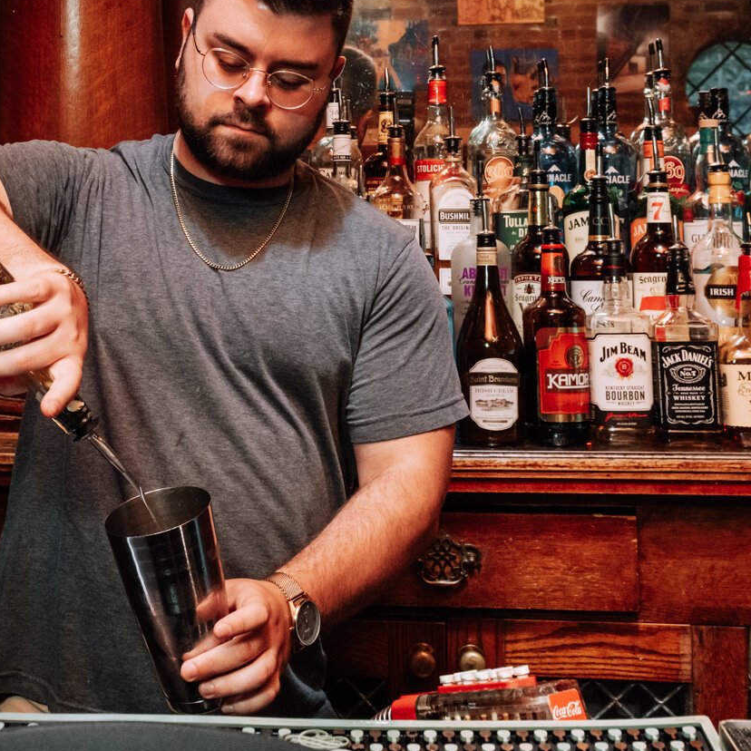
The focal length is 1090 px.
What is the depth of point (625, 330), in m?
1.725
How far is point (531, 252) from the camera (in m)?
1.850
